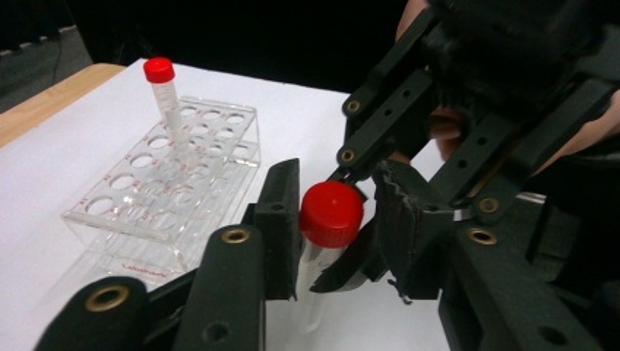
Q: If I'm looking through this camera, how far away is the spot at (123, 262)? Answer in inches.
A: About 10.2 in from the camera.
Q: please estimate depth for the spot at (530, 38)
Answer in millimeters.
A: Its depth is about 79 mm.
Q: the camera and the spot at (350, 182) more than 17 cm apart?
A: No
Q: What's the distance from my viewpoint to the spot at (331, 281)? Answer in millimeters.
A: 117 mm from the camera.
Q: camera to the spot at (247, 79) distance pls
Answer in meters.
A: It's 0.483 m away.
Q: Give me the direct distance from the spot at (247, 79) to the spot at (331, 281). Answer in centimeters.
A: They're about 42.3 cm apart.
